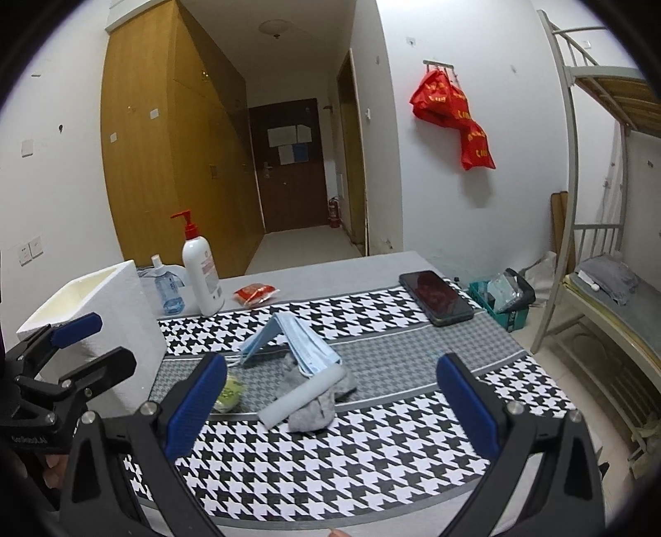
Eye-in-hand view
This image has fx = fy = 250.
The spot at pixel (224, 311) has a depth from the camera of 45.6 centimeters.
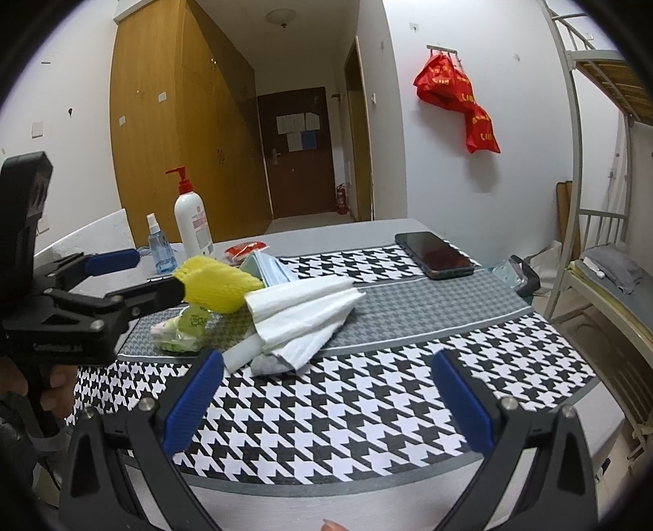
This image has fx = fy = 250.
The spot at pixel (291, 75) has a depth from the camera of 288.2 centimeters.
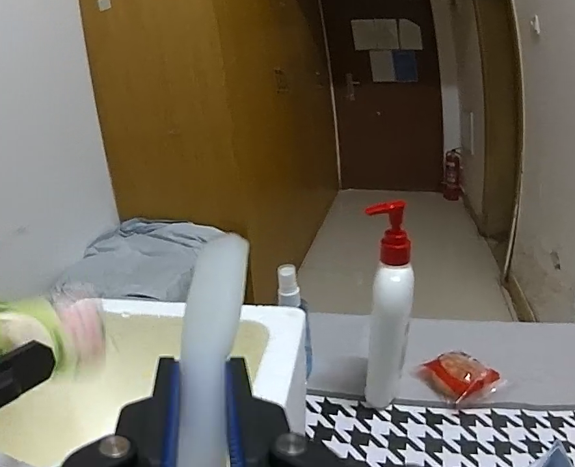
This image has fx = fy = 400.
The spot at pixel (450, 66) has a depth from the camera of 327.7 centimeters.
